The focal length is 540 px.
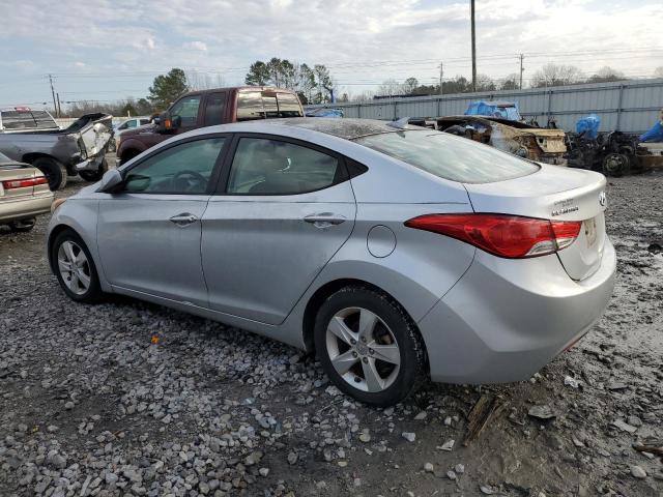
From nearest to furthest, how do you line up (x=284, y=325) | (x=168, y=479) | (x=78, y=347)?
(x=168, y=479), (x=284, y=325), (x=78, y=347)

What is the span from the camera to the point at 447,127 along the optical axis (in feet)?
44.7

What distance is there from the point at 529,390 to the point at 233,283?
189cm

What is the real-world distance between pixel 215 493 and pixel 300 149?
1895 millimetres

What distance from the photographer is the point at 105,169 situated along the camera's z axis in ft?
45.5

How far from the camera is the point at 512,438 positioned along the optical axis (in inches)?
106

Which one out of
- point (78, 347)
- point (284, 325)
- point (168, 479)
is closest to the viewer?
point (168, 479)

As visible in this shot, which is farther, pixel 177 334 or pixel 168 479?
pixel 177 334

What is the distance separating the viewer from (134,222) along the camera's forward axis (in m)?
3.98

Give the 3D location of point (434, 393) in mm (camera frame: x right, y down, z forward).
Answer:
(594, 838, 3086)

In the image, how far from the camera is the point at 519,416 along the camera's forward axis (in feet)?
9.41

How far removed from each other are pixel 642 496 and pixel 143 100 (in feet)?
200

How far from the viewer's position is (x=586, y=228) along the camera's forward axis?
2.75m

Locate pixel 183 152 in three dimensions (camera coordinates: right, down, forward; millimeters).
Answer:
(-1070, -694, 3883)

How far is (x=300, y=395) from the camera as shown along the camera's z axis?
3.17 m

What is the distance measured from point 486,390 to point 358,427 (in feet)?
2.64

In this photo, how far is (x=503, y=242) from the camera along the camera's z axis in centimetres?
243

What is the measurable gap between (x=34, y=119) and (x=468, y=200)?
1539cm

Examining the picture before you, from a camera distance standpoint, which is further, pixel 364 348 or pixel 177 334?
pixel 177 334

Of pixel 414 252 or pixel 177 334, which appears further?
pixel 177 334

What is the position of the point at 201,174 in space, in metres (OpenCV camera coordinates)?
(-0.89, -0.51, 3.68)

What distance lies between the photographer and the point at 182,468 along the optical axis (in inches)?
101

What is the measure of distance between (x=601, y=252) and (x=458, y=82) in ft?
184
